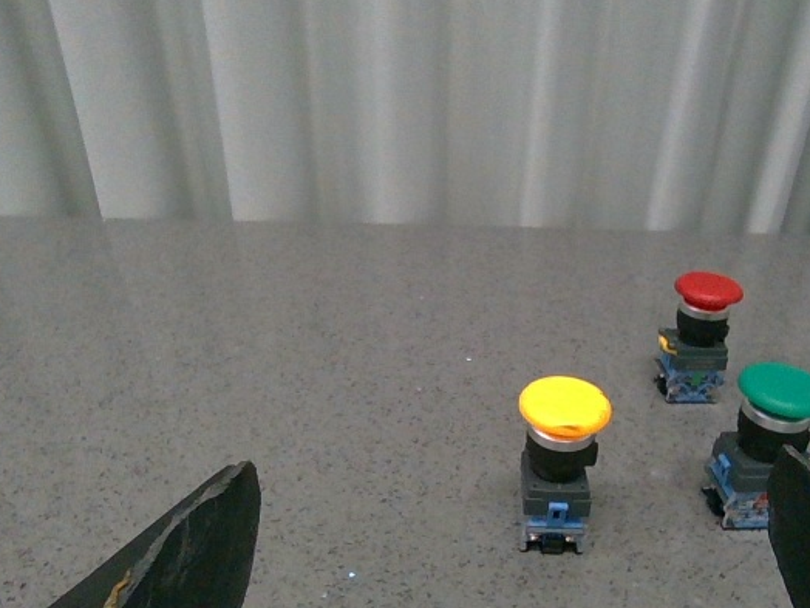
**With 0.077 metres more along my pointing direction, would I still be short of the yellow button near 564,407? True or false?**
True.

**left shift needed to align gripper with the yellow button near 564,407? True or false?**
False.

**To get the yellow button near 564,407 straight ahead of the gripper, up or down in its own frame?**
Down.

